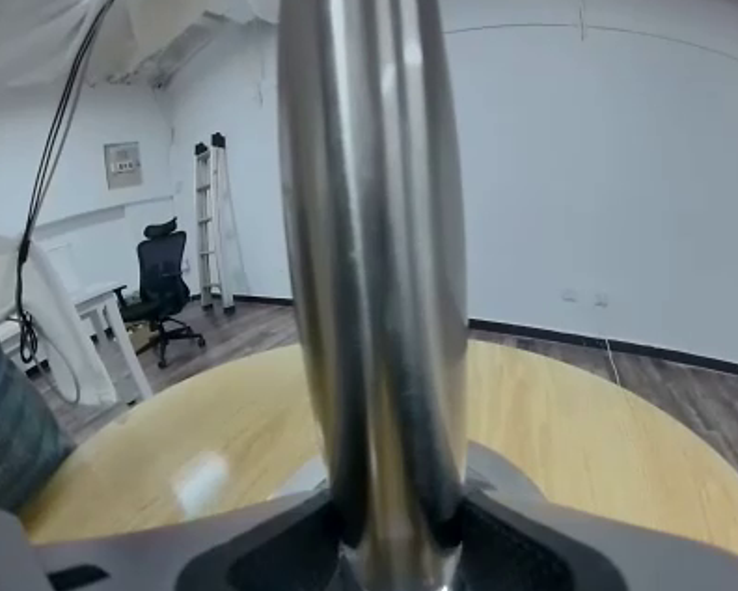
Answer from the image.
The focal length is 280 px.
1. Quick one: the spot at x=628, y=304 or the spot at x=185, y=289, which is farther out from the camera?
spot at x=185, y=289
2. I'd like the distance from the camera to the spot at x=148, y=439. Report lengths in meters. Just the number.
0.2
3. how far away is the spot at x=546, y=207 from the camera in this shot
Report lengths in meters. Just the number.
1.7
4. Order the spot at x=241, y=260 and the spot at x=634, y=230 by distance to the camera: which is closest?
spot at x=634, y=230
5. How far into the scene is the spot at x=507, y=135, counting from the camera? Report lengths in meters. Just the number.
1.7
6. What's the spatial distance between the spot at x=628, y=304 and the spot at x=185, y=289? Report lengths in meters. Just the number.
3.5
